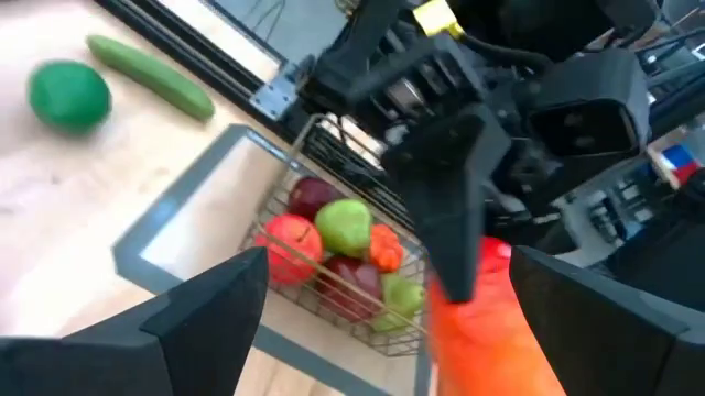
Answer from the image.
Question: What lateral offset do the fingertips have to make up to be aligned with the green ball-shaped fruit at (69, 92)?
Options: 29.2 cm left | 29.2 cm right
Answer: 29.2 cm left

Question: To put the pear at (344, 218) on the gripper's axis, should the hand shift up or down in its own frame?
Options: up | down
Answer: down

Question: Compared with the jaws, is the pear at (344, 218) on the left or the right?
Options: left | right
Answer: left

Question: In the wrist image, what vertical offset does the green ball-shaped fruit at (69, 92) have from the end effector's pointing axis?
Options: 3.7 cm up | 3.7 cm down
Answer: 3.7 cm up

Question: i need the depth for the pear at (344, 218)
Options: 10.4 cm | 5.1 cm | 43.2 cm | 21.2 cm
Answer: 43.2 cm

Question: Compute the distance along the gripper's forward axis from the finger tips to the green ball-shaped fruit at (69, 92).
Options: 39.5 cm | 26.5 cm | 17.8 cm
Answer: 26.5 cm

